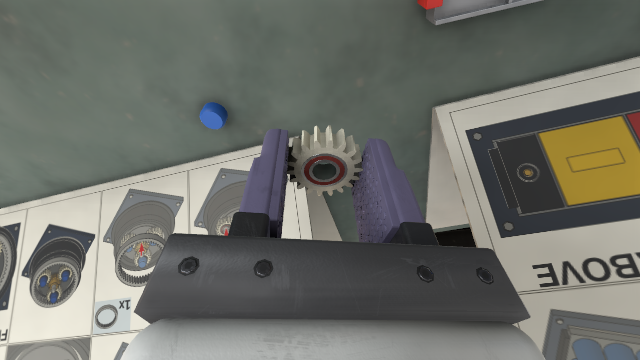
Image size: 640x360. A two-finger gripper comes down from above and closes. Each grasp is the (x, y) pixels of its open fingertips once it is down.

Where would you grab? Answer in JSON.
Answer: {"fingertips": [[188, 99], [239, 126]]}

